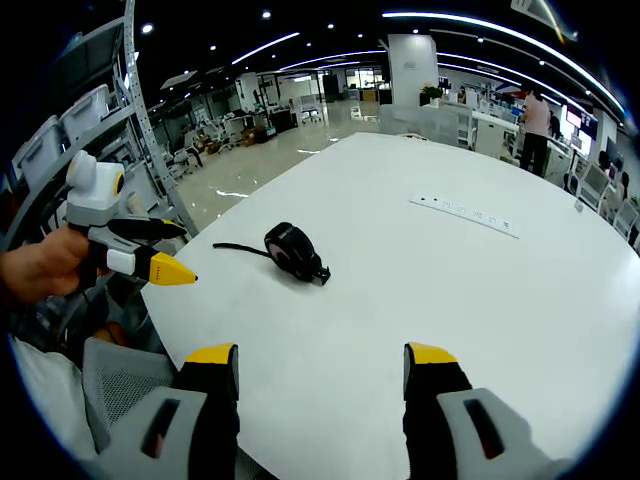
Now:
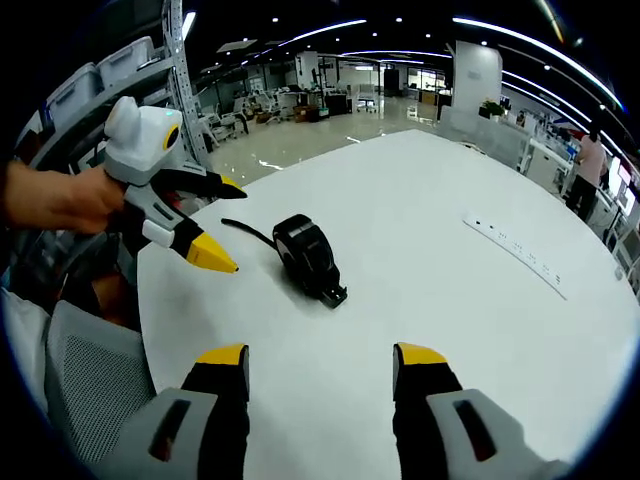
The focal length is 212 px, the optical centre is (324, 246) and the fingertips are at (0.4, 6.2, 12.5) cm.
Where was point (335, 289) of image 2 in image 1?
[320, 271]
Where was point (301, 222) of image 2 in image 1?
[285, 227]
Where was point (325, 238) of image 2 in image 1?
[304, 234]
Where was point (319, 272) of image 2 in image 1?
[306, 260]
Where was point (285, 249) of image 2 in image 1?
[278, 249]
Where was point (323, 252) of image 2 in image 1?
[306, 244]
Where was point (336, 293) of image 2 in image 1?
[321, 273]
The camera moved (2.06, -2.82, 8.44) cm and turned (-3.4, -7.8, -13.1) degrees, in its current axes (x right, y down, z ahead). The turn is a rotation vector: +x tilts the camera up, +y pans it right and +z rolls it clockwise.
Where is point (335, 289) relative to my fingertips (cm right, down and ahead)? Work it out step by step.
Same point in image 1: (320, 271)
Lens distortion: small
Corrected for the turn = (320, 271) rotated by (3.4, 7.8, 13.1) degrees = (345, 260)
Disparity in y = 260 - 289 = -29 px
Pixels from centre = 260 - 246 = 14 px
Depth = (focal length · move down - pixels from centre · move ahead) / disparity = (212 · (-2.82) - 14 · 8.44) / (-29) = (-597.84 - 118.16) / (-29) = -716 / (-29) = 24.7 cm
Right of the camera = (x - centre x) · depth / focal length = (335 - 324) · 24.7 / 212 = 1.3 cm
Down from the camera = (y - centre y) · depth / focal length = (289 - 246) · 24.7 / 212 = 5.0 cm
From the fingertips = (right, down, depth) - fingertips = (1.3, 5.0, 24.7) - (0.4, 6.2, 12.5) = (0.9, -1.2, 12.2) cm
Between the fingers? no
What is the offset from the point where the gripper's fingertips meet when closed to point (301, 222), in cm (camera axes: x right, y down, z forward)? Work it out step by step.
Same point in image 1: (285, 227)
Lens distortion: small
Corrected for the turn = (285, 227) rotated by (3.4, 7.8, 13.1) degrees = (321, 210)
Disparity in x = 321 - 301 = 20 px
Pixels from centre = 321 - 324 = -3 px
Depth = (focal length · move right - pixels from centre · move ahead) / disparity = (212 · 2.06 - (-3) · 8.44) / 20 = (436.72 - (-25.32)) / 20 = 462.04 / 20 = 23.1 cm
Right of the camera = (x - centre x) · depth / focal length = (301 - 324) · 23.1 / 212 = -2.5 cm
Down from the camera = (y - centre y) · depth / focal length = (222 - 246) · 23.1 / 212 = -2.6 cm
From the fingertips = (right, down, depth) - fingertips = (-2.5, -2.6, 23.1) - (0.4, 6.2, 12.5) = (-2.9, -8.8, 10.6) cm
Between the fingers? no
